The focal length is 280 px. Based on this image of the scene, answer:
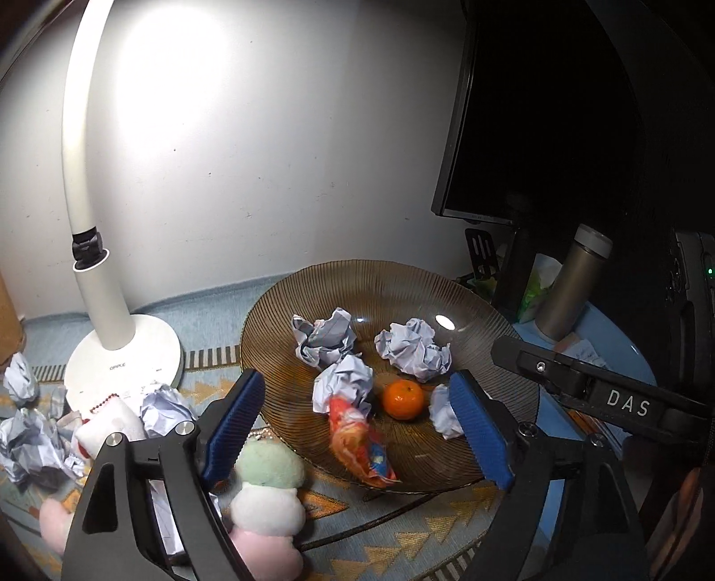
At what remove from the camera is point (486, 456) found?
0.070 m

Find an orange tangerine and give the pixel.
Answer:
(403, 399)

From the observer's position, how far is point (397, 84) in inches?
10.20

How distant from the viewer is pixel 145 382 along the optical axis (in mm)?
196

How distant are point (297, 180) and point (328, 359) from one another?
0.659 ft

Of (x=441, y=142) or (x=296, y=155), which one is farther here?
(x=441, y=142)

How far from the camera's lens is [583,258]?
12.18 inches

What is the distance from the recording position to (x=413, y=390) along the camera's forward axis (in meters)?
0.230

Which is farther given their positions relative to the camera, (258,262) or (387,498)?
(258,262)

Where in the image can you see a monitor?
(514,134)

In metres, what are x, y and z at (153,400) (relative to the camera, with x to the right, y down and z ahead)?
(-0.149, 0.076, 0.153)

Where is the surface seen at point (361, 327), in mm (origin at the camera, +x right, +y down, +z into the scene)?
(9, 35, 330)

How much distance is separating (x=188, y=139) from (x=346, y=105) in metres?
0.178

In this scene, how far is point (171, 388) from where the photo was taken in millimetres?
172

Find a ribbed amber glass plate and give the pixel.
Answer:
(313, 291)

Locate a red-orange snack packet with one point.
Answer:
(360, 440)

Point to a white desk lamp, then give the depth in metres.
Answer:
(125,358), 0.209 metres

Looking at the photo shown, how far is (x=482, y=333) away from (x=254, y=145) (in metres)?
0.327

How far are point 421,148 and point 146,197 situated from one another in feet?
1.138

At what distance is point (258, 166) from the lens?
0.263 meters

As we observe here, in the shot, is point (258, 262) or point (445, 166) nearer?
point (445, 166)

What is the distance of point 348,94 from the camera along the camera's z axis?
250 mm
